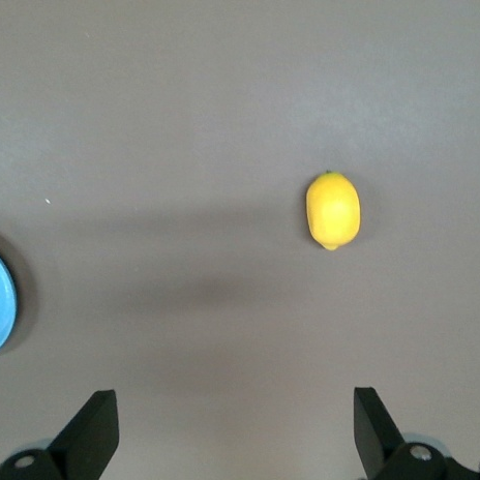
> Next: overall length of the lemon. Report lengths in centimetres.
8.9 cm.
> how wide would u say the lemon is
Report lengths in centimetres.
5.9 cm.
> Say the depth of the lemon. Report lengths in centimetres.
44.2 cm.
